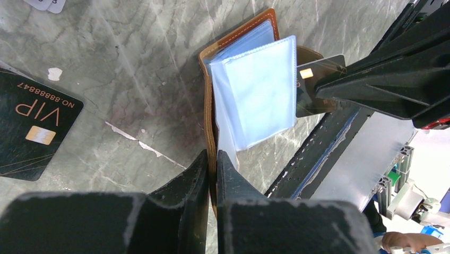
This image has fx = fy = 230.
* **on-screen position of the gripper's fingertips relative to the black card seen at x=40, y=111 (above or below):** below
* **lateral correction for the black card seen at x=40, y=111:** left
